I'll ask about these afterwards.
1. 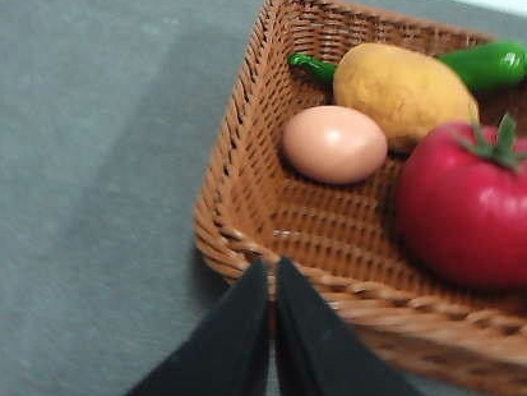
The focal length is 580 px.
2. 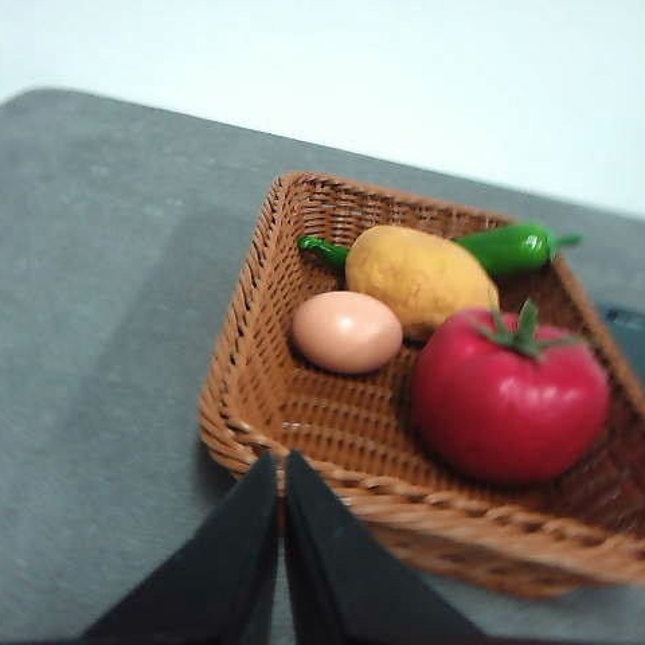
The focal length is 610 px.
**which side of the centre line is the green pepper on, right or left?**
right

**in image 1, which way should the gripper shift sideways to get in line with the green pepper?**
right

